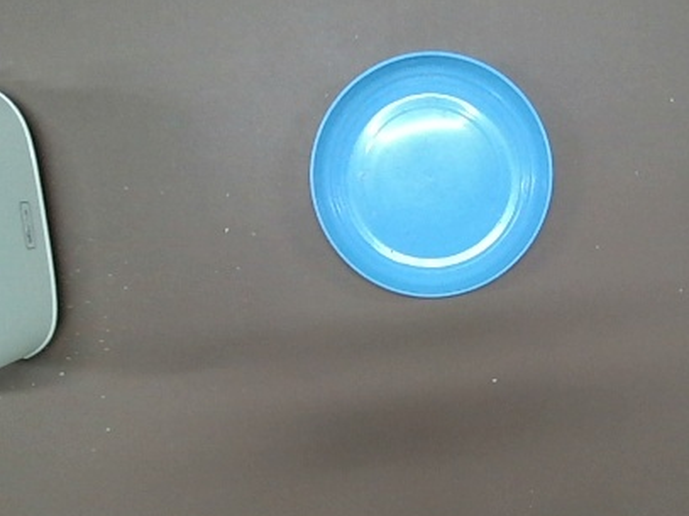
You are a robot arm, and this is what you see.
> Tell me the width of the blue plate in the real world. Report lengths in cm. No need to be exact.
About 20 centimetres.
